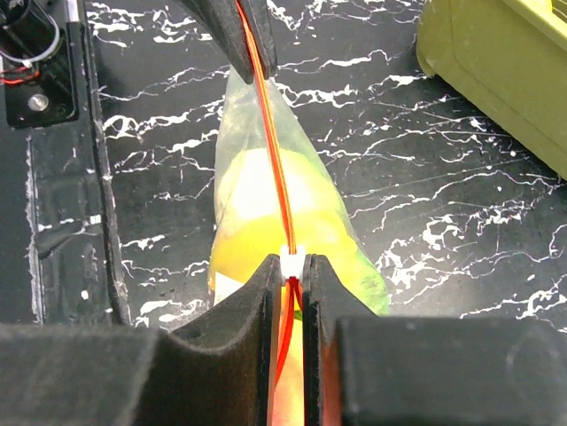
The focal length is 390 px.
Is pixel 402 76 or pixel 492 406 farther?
pixel 402 76

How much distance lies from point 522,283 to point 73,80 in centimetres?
53.6

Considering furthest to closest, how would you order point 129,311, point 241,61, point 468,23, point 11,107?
point 11,107 > point 129,311 > point 468,23 > point 241,61

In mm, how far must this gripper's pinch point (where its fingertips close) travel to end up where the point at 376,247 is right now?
267

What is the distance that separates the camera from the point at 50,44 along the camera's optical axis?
432mm

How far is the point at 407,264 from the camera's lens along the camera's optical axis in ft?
1.292

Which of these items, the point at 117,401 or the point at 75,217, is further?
the point at 75,217

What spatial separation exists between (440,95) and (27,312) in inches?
19.45

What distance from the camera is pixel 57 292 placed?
39.0cm

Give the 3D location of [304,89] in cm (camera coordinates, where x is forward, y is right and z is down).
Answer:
(44.6, 2.5, -14.3)

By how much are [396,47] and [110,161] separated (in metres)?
0.356

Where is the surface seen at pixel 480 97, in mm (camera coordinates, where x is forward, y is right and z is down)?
(399, 214, -125)

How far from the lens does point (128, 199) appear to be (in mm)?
414

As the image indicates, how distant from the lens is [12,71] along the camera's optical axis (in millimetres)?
439

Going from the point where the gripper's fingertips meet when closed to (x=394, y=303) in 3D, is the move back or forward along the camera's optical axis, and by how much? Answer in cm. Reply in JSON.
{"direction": "forward", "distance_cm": 23.4}

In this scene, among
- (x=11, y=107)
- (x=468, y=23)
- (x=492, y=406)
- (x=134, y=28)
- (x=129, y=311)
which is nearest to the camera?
(x=492, y=406)

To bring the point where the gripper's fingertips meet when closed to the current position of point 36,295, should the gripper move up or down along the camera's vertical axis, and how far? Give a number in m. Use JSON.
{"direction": "down", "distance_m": 0.061}

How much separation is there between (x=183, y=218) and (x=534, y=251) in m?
0.379

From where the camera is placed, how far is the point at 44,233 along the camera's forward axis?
40.5 centimetres

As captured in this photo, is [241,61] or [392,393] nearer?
[392,393]

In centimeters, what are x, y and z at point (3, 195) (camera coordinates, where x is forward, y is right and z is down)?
(41.4, -28.5, -1.8)

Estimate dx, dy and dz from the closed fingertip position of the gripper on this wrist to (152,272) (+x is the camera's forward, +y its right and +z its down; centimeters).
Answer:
(24.5, -13.4, 4.1)

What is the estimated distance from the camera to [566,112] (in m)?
0.326

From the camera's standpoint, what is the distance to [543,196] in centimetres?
41.2

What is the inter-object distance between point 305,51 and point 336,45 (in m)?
0.039

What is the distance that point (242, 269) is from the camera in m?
0.226

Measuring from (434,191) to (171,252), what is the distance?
0.288m
